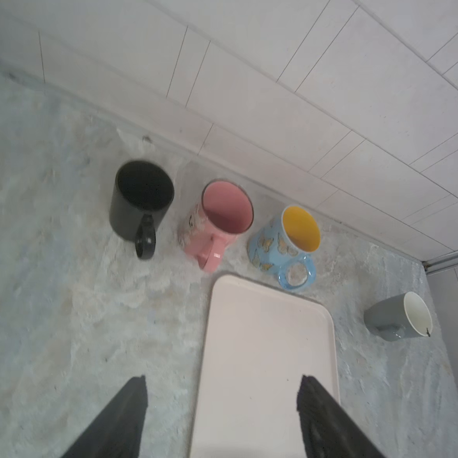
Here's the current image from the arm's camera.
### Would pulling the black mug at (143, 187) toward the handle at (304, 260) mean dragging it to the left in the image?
no

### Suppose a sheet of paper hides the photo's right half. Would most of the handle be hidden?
yes

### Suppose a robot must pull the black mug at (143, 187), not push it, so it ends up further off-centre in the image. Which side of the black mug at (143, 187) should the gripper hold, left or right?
left

